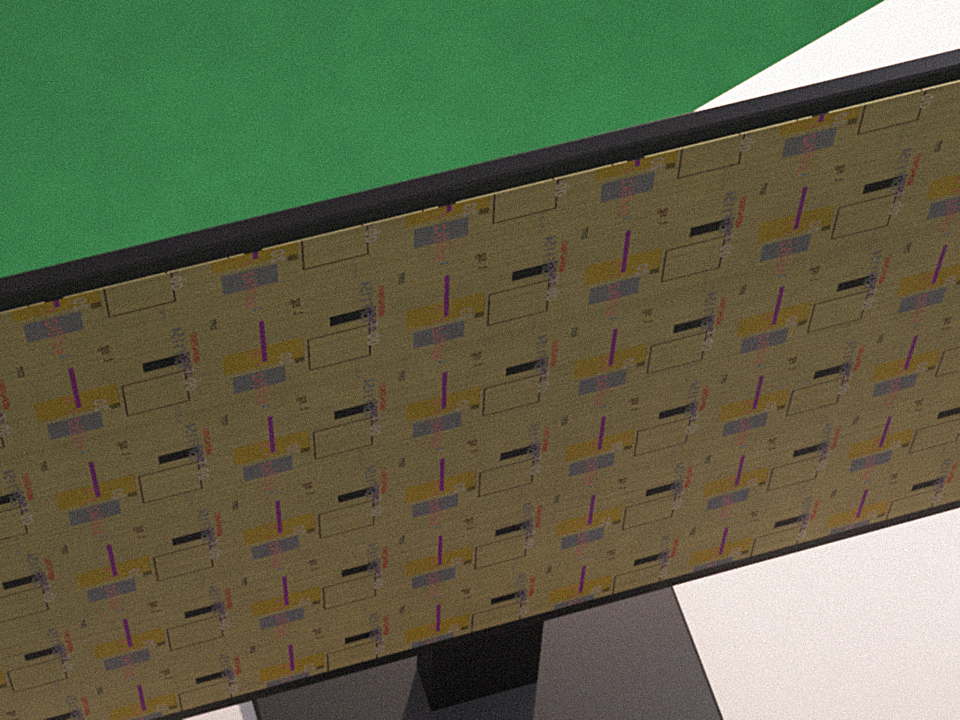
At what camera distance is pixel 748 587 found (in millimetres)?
1343

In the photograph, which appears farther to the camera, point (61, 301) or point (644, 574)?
point (644, 574)

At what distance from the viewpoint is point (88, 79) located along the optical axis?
8.281 feet

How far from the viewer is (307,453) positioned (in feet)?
3.317

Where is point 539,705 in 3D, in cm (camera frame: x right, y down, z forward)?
(2.9, 17.0, 129.6)

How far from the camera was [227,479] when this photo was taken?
1009 mm

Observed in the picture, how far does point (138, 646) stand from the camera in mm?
1109

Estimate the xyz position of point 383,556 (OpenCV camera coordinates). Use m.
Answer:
(-0.041, 0.083, 1.107)

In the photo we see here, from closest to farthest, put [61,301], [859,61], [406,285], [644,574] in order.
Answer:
[61,301] → [406,285] → [644,574] → [859,61]

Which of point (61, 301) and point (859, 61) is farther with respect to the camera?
point (859, 61)

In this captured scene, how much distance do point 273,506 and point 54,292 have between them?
199 millimetres

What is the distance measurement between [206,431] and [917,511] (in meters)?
0.410

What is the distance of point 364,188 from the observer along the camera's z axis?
8.096ft

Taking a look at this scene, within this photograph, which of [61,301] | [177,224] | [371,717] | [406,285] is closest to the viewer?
[61,301]

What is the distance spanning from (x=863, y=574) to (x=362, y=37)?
131.9cm

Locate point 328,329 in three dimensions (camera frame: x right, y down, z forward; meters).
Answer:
(-0.054, -0.011, 0.938)

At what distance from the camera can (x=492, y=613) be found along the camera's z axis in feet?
3.907

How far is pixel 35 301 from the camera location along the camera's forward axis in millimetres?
868

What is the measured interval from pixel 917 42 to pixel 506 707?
486 mm

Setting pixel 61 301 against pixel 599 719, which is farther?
pixel 599 719

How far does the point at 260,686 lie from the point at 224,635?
64mm

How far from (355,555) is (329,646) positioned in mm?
84

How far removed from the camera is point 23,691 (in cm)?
111.3
